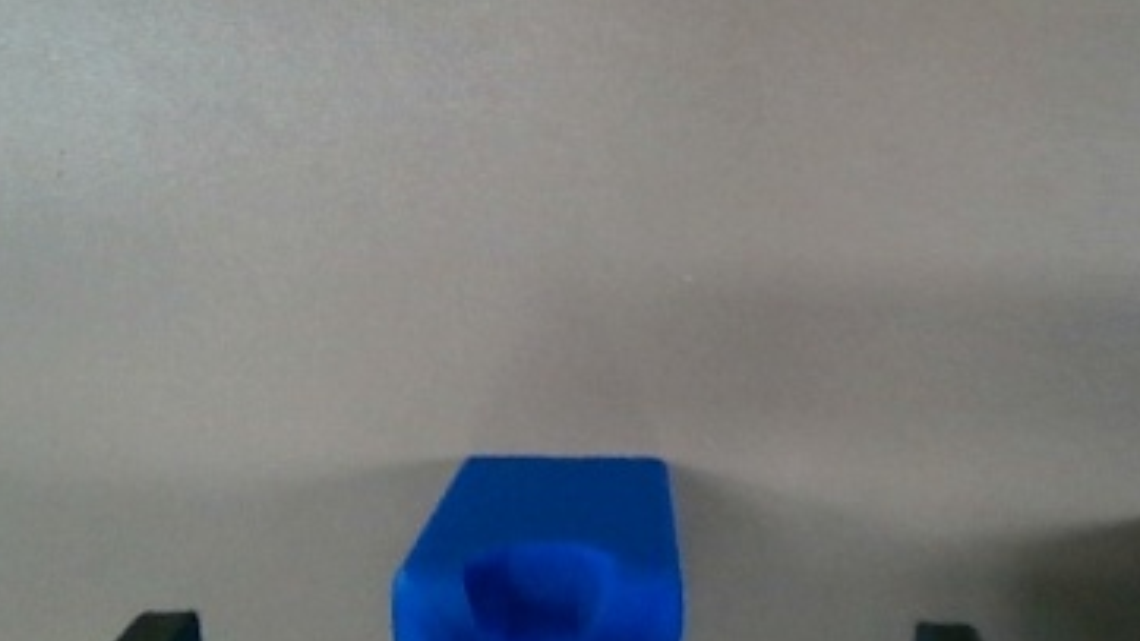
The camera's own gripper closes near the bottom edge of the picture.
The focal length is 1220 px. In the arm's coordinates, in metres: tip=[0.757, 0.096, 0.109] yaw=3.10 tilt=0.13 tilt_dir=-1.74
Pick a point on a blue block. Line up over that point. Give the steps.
Blue block: at (538, 585)
Going straight down, the gripper lands at: (596, 508)
Offset right in the picture: about -0.010 m
Offset up in the picture: about -0.008 m
Picture right, in the arm's axes = (cos(yaw), sin(yaw)) = (cos(3.10), sin(3.10)) = (-0.999, 0.042)
Picture up, in the arm's axes = (-sin(yaw), cos(yaw)) = (-0.042, -0.999)
Move = offset right * picture right + offset up * picture up = -0.010 * (-0.999, 0.042) + (-0.008) * (-0.042, -0.999) = (0.010, 0.008) m
New position = tip + move = (0.757, 0.096) + (0.010, 0.008) = (0.767, 0.104) m
Length of the move = sqrt(0.010^2 + 0.008^2) = 0.013 m
Lined up before the move (within 0.02 m)? 0.013 < 0.02, so yes
